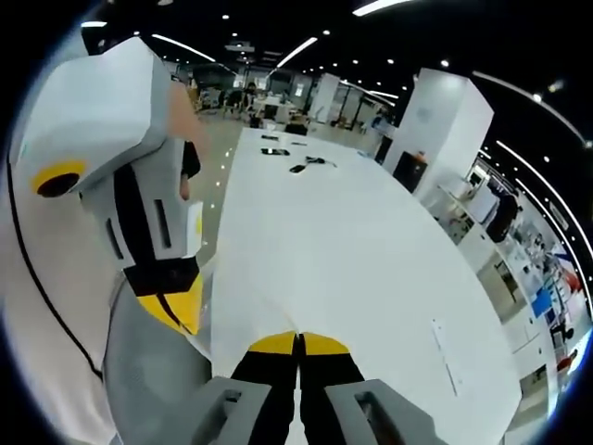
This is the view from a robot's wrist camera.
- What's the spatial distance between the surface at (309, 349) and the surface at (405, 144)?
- Around 329.1 cm, point to point.
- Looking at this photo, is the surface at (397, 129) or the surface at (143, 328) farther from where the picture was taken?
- It's the surface at (397, 129).
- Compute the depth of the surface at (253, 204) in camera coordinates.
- Approximately 63.2 cm.
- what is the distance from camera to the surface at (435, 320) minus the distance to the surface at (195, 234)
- By about 35.5 cm.
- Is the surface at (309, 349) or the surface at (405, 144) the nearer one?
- The surface at (309, 349) is closer to the camera.
